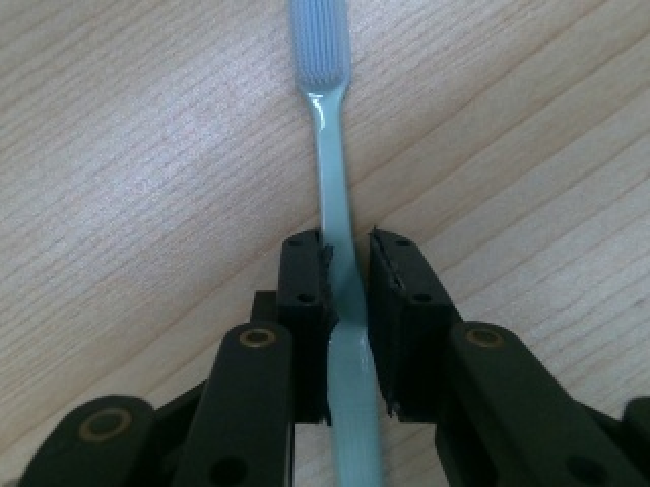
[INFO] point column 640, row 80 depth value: 4.1 inches
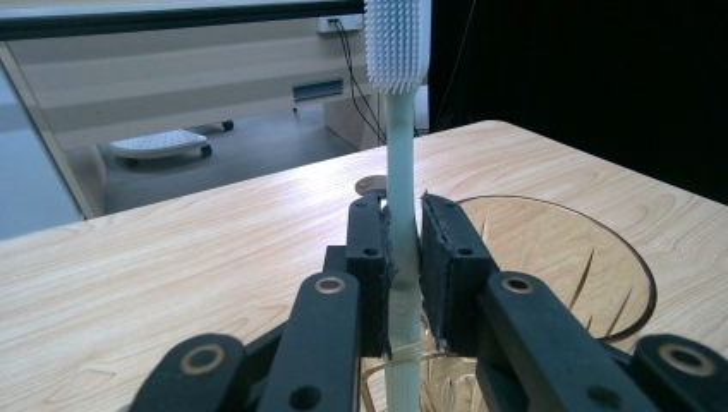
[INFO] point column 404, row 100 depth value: 3.8 inches
